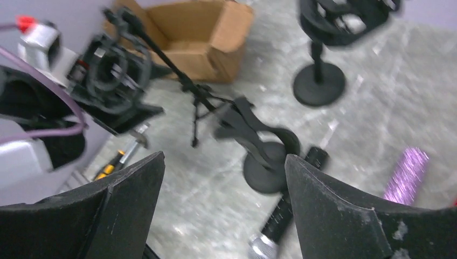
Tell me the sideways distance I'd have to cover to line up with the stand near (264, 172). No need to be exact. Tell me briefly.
7 centimetres right to line up with the stand near (264, 172).
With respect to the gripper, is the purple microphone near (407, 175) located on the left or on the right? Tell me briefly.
Going by the photo, right.
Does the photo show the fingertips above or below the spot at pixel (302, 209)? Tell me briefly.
The fingertips appear above the spot at pixel (302, 209) in the photo.
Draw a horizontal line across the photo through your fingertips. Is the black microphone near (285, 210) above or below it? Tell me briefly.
In the photo, the black microphone near (285, 210) is below the fingertips.
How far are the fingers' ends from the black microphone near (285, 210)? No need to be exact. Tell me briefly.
Around 30 centimetres to the black microphone near (285, 210).
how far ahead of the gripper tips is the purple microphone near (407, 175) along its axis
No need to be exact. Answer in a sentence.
It's 10 centimetres.
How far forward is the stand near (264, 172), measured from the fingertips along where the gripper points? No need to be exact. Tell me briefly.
15 centimetres more.
